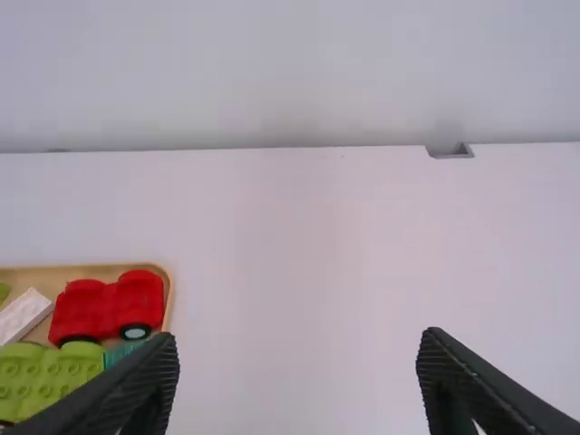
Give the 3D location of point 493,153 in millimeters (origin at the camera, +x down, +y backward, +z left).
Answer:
(-98, -510, -284)

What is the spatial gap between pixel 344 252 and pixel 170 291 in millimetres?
185

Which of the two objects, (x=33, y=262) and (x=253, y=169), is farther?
(x=253, y=169)

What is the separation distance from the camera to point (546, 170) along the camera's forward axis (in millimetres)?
487

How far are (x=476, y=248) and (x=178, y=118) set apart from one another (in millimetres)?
419

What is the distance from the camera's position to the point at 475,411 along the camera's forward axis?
6.6 centimetres

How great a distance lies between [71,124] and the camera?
492mm

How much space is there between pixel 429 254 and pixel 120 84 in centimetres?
43.3

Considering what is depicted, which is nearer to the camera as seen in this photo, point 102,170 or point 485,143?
point 102,170

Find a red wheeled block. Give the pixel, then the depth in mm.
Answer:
(110, 305), 315 mm

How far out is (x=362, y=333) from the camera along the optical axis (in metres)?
0.332

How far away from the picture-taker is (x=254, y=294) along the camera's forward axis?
1.170ft

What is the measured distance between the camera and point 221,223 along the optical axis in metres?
0.416

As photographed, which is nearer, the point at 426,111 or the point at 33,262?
the point at 33,262

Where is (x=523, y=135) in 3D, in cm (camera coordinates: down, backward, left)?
(-13.1, -53.8, -34.6)

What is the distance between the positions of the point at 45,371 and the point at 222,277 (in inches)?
6.43

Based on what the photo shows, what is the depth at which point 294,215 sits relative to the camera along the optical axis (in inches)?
16.80

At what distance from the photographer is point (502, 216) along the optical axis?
430mm
